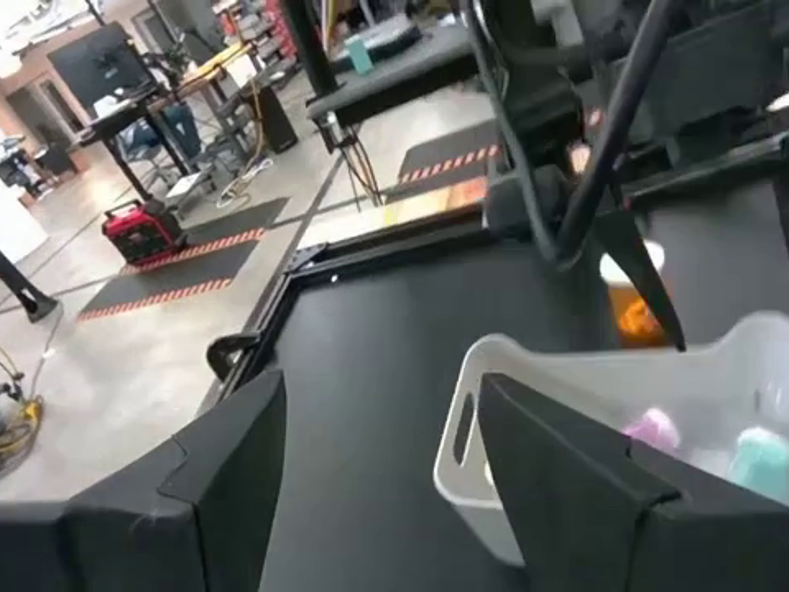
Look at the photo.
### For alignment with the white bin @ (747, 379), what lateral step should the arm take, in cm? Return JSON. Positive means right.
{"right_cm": 24.7}

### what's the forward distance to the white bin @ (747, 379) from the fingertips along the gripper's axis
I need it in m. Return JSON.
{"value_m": 0.199}

